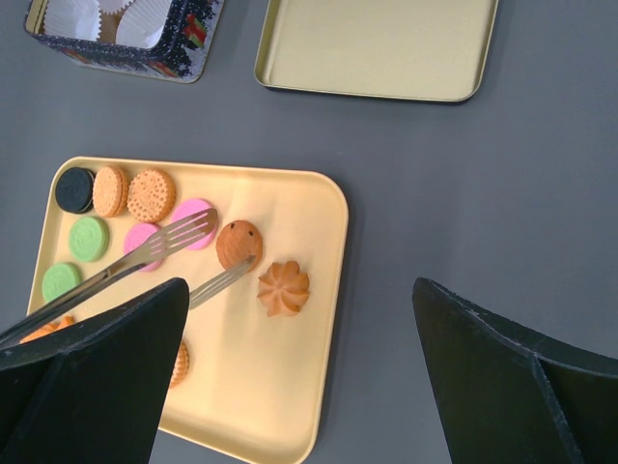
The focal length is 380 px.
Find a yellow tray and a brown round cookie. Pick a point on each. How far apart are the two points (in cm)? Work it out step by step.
Yellow tray: pixel (247, 401), depth ≈ 29.6 cm
Brown round cookie: pixel (238, 242), depth ≈ 30.4 cm
Gap in the image plane ≈ 12.5 cm
Depth gap = 30.4 - 29.6 = 0.8 cm
Distance = √(gap in the image plane² + depth gap²) = √(12.5² + 0.8²) = 12.5 cm
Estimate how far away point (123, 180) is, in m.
0.34
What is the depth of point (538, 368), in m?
0.07
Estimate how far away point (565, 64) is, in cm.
25.0
